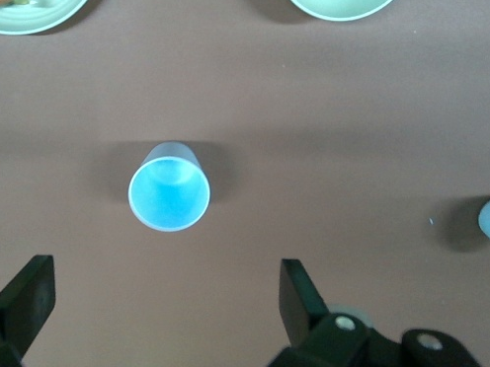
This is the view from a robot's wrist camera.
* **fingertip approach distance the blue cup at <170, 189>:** 11 inches.
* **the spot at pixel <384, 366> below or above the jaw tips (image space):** Below.
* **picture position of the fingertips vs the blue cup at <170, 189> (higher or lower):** Lower.
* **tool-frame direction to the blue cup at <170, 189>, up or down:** Down.
